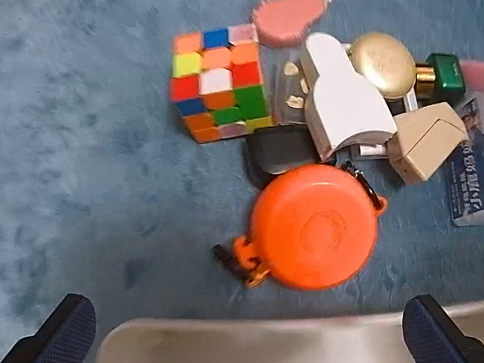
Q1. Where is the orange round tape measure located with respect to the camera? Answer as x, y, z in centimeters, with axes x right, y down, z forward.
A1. (3.8, 2.5, 20.5)

